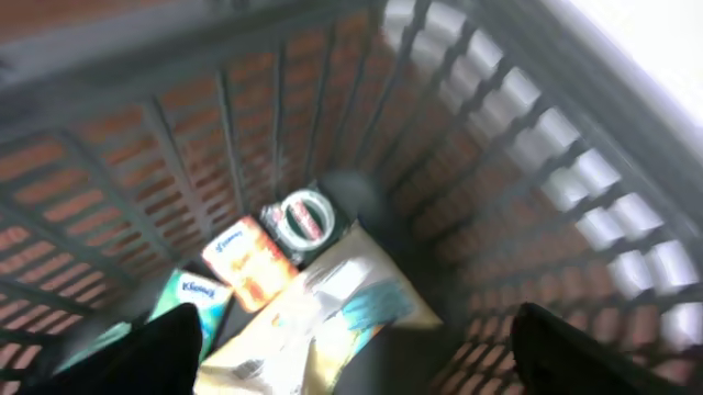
distance left right from fingers to the pale pouch near (342, 302)?
Answer: 0.4 in left.
Tell me the gap between the fingertips and the round tin near (304, 215).
1. 24.0 in 2. 11.0 in
Answer: 2
Tell me how much farther the gripper must advance to line up with the orange tissue pack near (250, 261).
1. 35.8 in 2. 16.8 in 3. 7.9 in
Answer: 3
Give the along-axis distance from the fingertip plane to the pale pouch near (342, 302).
1. 14.7 in 2. 7.6 in
Answer: 2
